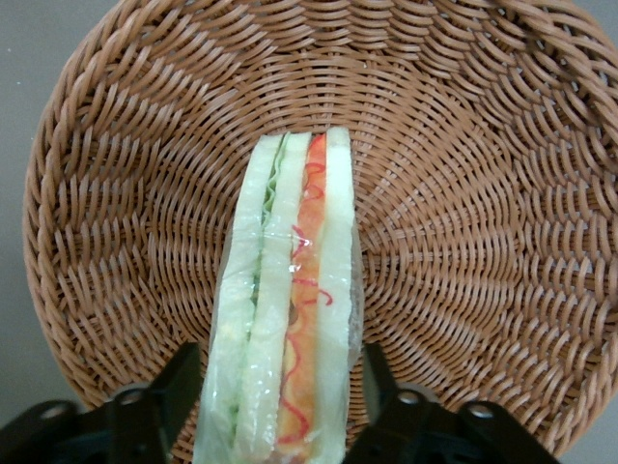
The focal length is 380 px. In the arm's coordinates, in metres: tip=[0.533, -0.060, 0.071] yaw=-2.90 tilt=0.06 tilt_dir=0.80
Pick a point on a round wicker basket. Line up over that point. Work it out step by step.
Round wicker basket: at (464, 221)
Where the gripper would land: (283, 357)
Gap right in the image: about 0.094 m
Gap up in the image: about 0.051 m
Image right, in the arm's axes = (cos(yaw), sin(yaw)) = (cos(-2.90), sin(-2.90)) = (-0.971, -0.239)
Image up, in the arm's axes = (-sin(yaw), cos(yaw)) = (0.239, -0.971)
Move = gap right * image right + gap up * image up = 0.094 * (-0.971, -0.239) + 0.051 * (0.239, -0.971) = (-0.079, -0.072) m
Target = tip + move = (0.533, -0.060) + (-0.079, -0.072) = (0.454, -0.132) m
Length of the move = sqrt((-0.079)^2 + (-0.072)^2) = 0.107 m
Lined up before the move (within 0.02 m)? 0.107 >= 0.02, so no
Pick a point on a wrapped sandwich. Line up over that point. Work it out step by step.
Wrapped sandwich: at (290, 310)
Where the gripper would land: (283, 357)
Gap right in the image: about 0.007 m
Gap up in the image: about 0.031 m
Image right, in the arm's axes = (cos(yaw), sin(yaw)) = (cos(-2.90), sin(-2.90)) = (-0.971, -0.239)
Image up, in the arm's axes = (-sin(yaw), cos(yaw)) = (0.239, -0.971)
Move = gap right * image right + gap up * image up = 0.007 * (-0.971, -0.239) + 0.031 * (0.239, -0.971) = (0.001, -0.032) m
Target = tip + move = (0.533, -0.060) + (0.001, -0.032) = (0.534, -0.092) m
Length of the move = sqrt(0.001^2 + (-0.032)^2) = 0.032 m
Lined up before the move (within 0.02 m)? 0.032 >= 0.02, so no
